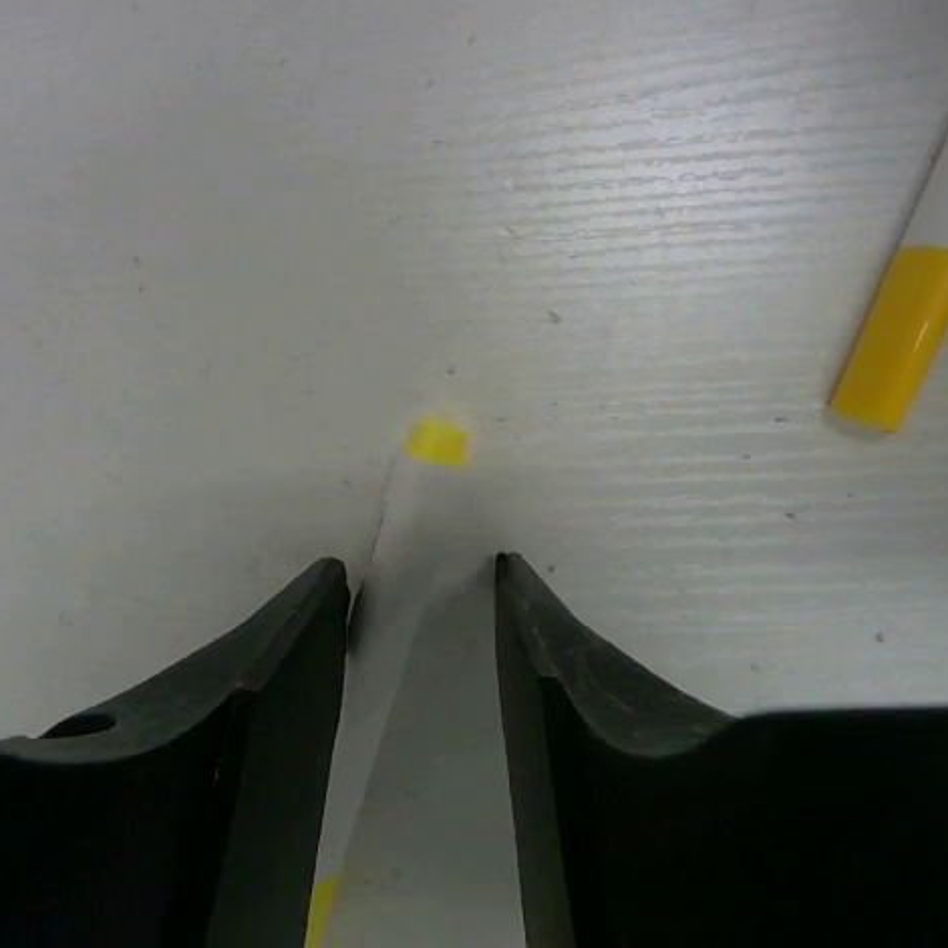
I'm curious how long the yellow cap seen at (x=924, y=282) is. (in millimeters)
Taking its longest dimension, the yellow cap seen at (x=924, y=282) measures about 31 millimeters.
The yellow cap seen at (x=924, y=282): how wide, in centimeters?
Width-wise, the yellow cap seen at (x=924, y=282) comes in at 1.2 centimeters.
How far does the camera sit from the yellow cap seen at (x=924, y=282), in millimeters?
The camera is separated from the yellow cap seen at (x=924, y=282) by 131 millimeters.
